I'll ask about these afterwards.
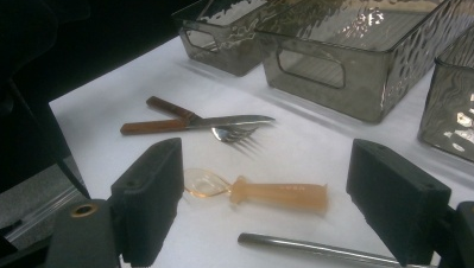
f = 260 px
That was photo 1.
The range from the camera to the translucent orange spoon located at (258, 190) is 0.22 meters.
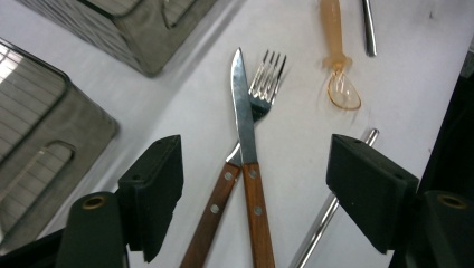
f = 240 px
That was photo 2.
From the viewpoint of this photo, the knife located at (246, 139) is 0.20 meters away.
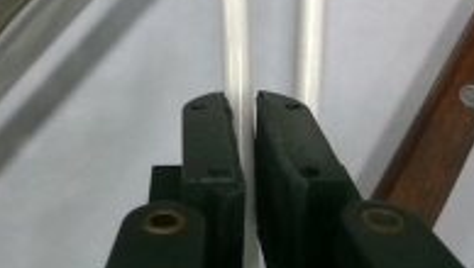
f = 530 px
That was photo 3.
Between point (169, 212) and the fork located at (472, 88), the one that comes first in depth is point (169, 212).
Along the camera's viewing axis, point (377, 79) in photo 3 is 0.14 meters out.
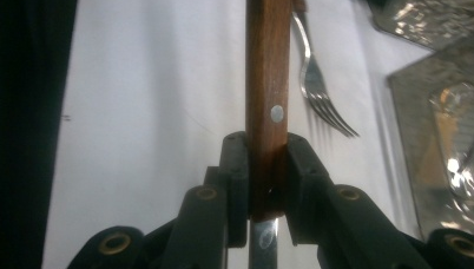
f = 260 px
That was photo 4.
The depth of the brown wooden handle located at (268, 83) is 0.07 meters.
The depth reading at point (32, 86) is 0.14 meters.
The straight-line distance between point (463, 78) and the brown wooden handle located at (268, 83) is 0.19 meters.
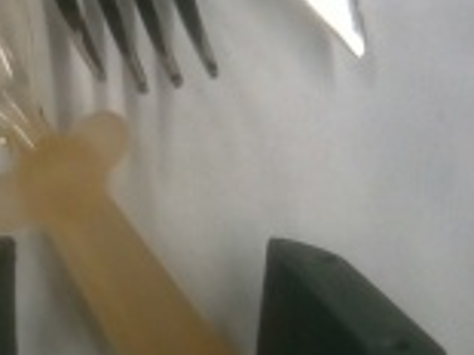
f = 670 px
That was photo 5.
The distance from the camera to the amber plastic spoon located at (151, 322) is 0.11 meters.
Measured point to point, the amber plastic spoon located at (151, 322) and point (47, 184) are 0.03 meters apart.
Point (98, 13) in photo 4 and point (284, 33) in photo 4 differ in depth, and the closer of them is point (284, 33) in photo 4.
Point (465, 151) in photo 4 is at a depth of 0.18 meters.
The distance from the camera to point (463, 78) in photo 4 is 0.18 meters.
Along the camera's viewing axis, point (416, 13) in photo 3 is 0.15 meters out.
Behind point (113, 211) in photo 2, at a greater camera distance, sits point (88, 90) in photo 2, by 0.16 meters.
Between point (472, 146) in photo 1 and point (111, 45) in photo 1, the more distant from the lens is point (111, 45) in photo 1.
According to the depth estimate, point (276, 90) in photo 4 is 0.07 meters from the camera.
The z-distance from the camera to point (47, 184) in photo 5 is 0.10 meters.
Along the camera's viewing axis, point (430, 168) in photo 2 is 0.21 meters out.
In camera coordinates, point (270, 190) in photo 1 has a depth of 0.21 meters.
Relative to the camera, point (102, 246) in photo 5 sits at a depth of 0.11 meters.
